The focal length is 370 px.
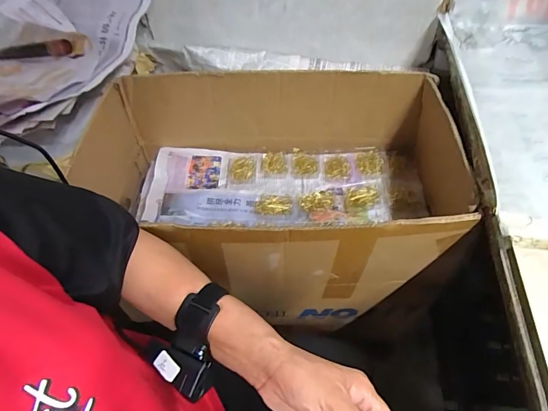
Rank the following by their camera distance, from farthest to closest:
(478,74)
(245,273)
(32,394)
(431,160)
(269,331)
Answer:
(431,160)
(478,74)
(245,273)
(269,331)
(32,394)

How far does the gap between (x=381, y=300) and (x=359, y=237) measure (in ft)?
0.757

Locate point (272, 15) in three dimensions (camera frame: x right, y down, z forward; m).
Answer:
(-0.004, -0.392, 0.772)

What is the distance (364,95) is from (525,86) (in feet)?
0.846

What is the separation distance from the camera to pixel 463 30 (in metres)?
0.704

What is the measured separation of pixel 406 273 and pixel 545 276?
0.639ft

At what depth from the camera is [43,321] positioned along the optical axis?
0.779 ft

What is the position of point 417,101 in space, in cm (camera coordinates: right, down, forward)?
(27.5, -19.9, 71.8)

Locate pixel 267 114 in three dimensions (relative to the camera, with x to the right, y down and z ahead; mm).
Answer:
(-13, -182, 752)

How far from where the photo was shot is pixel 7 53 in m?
0.731

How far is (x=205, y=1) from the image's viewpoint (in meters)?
0.770

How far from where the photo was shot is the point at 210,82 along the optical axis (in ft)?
2.277

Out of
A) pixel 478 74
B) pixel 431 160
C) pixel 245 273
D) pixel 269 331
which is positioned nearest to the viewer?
pixel 269 331

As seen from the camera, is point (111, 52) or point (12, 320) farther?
point (111, 52)

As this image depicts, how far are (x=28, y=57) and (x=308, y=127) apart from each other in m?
0.555

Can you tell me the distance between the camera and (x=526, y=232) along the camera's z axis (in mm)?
432

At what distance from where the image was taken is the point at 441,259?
55.7 centimetres

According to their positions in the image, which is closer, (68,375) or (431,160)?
(68,375)

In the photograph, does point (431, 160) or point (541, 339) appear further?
point (431, 160)

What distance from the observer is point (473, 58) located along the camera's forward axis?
66.6 cm

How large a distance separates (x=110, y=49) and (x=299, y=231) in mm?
497

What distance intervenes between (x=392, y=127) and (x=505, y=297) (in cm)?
45.8

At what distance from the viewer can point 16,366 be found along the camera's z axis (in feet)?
0.720
